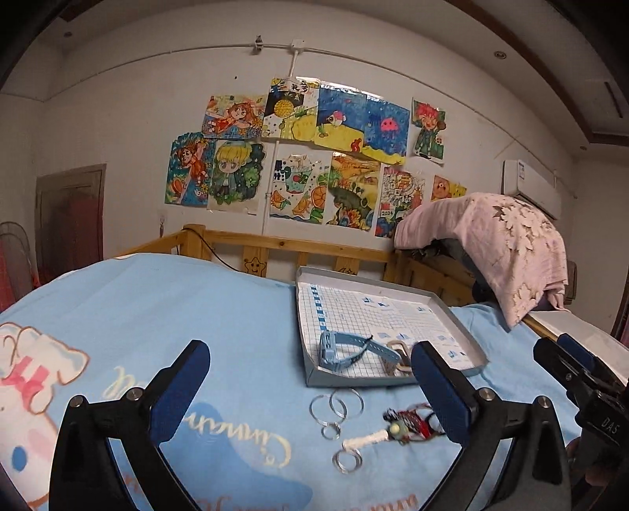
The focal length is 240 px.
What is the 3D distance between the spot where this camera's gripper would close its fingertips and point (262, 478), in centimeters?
15.1

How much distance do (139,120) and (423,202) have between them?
5.475ft

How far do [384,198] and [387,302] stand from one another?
834 mm

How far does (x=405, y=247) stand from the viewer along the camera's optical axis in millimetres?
1066

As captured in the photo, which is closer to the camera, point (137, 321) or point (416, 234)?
point (137, 321)

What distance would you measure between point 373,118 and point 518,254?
0.971 m

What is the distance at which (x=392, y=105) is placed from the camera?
3.352 ft

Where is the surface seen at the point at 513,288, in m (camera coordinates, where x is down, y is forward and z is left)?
(0.036, 0.449, -0.507)

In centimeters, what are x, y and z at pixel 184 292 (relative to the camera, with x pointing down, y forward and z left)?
(2.5, 30.1, 17.5)

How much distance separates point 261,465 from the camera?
0.165m

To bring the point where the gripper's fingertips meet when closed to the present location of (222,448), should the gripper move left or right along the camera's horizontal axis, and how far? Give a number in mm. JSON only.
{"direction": "left", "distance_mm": 79}

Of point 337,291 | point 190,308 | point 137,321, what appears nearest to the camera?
point 137,321

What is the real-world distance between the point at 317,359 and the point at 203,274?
0.705ft

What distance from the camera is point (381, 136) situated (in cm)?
107.0

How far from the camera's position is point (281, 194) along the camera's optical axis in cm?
111.0

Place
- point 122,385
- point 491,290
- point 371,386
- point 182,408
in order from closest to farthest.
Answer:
point 182,408 → point 122,385 → point 371,386 → point 491,290

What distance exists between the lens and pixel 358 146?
1077 millimetres

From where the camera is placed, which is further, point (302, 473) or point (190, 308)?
point (190, 308)

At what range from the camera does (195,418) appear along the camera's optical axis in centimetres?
17.7

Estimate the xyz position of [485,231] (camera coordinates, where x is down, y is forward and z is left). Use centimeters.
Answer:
(-12.8, 58.5, -52.4)

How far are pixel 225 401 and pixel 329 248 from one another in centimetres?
100.0

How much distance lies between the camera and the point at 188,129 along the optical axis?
0.948m

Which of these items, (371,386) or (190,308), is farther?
(371,386)

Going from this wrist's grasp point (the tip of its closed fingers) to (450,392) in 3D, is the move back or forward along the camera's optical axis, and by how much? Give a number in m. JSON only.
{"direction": "back", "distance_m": 0.063}

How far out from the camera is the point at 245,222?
112.9cm

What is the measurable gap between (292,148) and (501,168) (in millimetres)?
1435

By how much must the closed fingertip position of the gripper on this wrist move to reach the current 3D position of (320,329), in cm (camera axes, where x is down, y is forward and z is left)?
(5.1, 23.8, -1.4)
